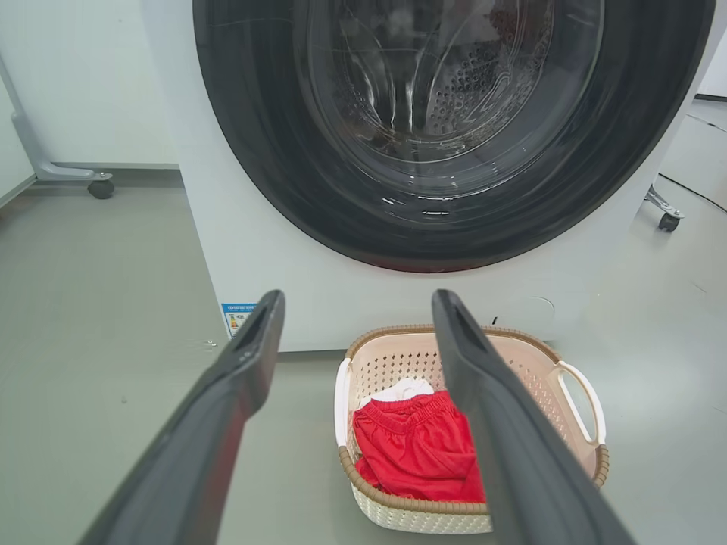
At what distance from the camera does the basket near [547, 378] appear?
20.1 inches
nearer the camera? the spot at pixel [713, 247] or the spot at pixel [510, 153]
the spot at pixel [510, 153]
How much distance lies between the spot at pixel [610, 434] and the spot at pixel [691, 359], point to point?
12.5 inches
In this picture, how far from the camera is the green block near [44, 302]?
I can't spot any green block.
